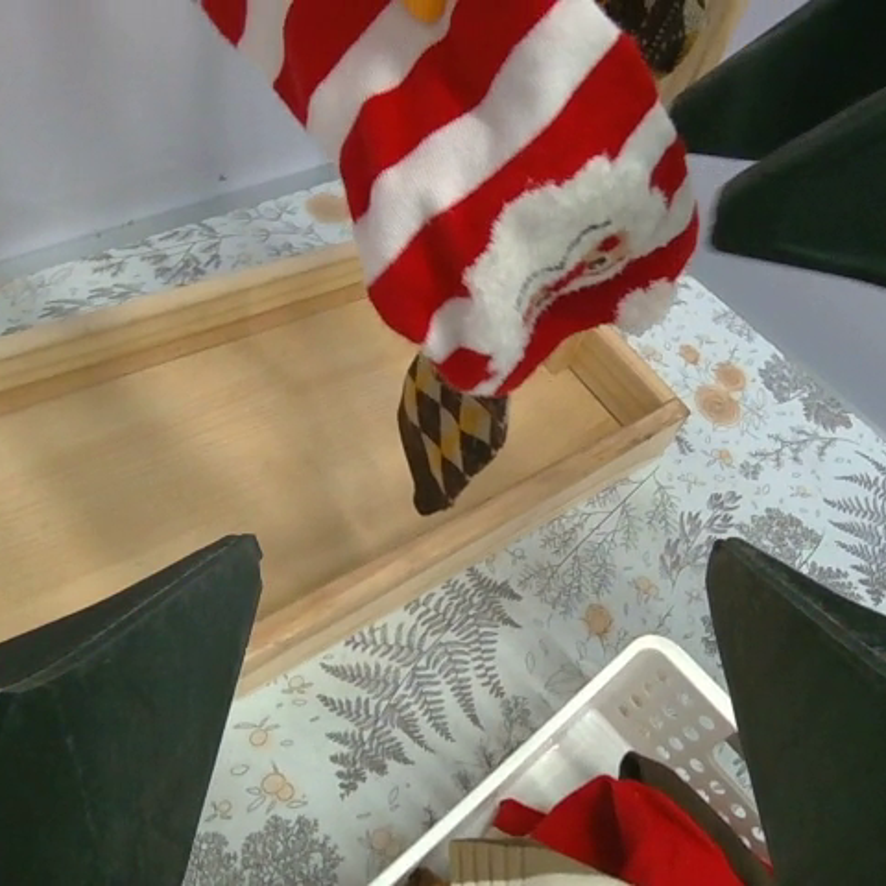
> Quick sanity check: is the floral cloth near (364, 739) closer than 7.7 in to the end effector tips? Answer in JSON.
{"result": false}
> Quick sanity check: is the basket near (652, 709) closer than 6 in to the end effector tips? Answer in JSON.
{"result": false}
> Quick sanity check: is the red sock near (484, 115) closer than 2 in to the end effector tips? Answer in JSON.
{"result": false}
